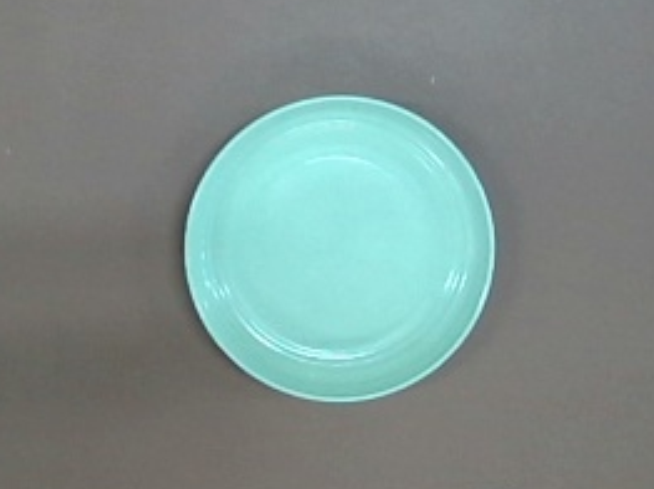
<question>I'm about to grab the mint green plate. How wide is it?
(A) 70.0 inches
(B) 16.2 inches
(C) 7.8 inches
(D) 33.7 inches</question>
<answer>(C) 7.8 inches</answer>
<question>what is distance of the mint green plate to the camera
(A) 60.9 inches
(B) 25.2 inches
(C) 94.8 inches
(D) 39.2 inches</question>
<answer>(B) 25.2 inches</answer>
